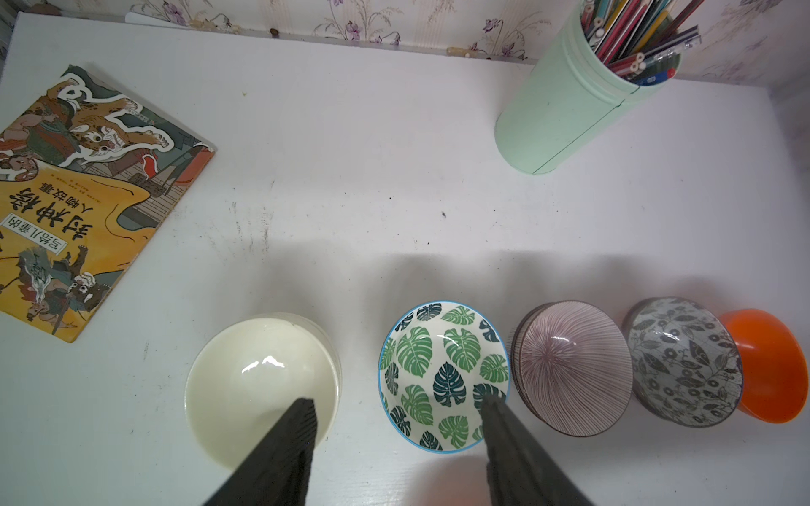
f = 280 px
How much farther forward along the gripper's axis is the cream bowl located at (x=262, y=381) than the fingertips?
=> 11.8 centimeters
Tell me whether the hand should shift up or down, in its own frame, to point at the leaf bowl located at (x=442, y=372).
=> down
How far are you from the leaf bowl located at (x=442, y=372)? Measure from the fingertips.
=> 21.9 centimeters
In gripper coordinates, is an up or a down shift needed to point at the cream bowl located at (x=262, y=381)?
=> down
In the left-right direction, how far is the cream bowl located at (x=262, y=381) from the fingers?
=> 12.5 centimeters to the left
